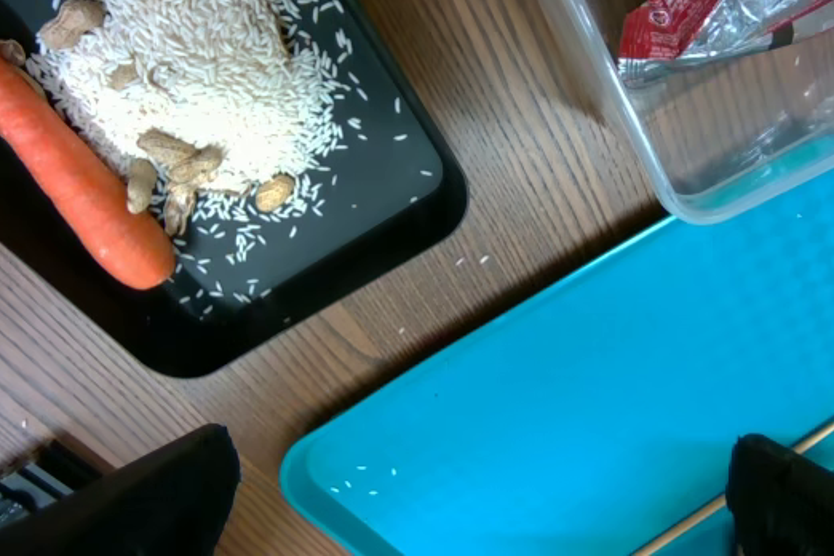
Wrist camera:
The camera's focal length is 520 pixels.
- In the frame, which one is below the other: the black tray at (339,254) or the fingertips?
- the fingertips
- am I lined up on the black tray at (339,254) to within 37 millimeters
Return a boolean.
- false
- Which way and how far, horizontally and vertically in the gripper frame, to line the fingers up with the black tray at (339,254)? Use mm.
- left by 79 millimeters; down by 45 millimeters
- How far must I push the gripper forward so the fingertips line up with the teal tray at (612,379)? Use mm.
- around 207 millimeters
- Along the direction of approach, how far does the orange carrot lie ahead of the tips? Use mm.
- around 151 millimeters
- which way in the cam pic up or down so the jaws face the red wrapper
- up
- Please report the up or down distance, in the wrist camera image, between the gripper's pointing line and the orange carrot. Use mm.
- up by 11 millimeters
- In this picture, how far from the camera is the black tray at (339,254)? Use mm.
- around 283 millimeters
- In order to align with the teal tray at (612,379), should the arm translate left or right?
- right
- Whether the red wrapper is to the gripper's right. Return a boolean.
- true
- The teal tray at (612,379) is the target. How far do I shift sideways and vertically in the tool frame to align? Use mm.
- right by 86 millimeters; down by 145 millimeters
